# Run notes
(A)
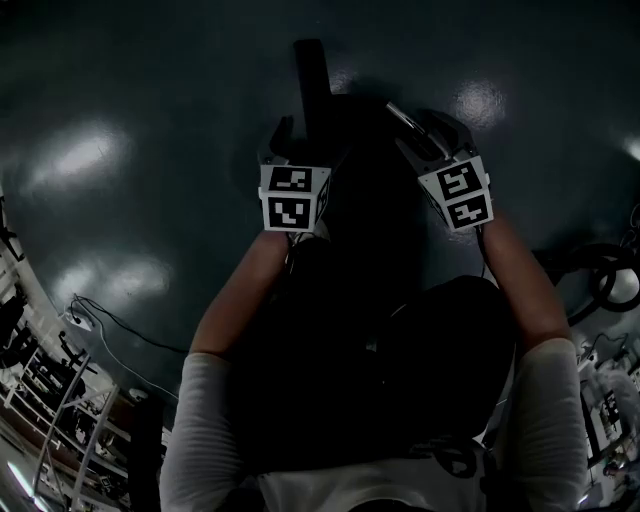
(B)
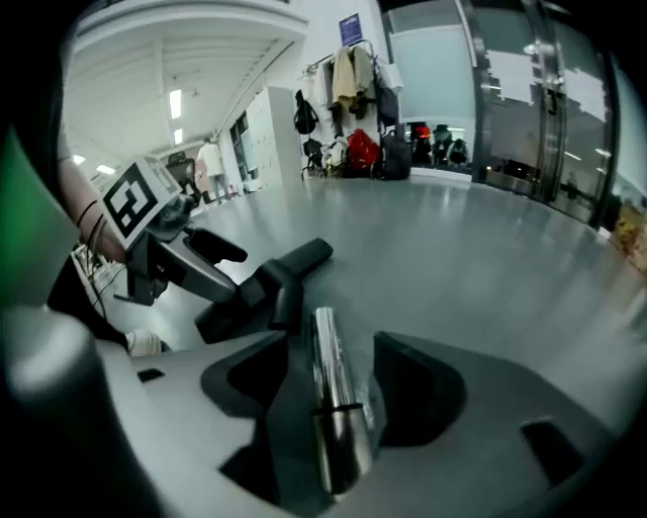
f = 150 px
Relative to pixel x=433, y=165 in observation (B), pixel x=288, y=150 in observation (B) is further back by 0.7 meters.
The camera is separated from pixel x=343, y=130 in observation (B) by 1.6 meters.
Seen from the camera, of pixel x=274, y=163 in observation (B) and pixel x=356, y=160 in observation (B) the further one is pixel x=274, y=163 in observation (B).
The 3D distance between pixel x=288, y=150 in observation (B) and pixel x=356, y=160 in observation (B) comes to 1.5 meters.
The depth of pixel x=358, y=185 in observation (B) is 1.1 meters.
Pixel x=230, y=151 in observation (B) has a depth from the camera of 4.8 meters.
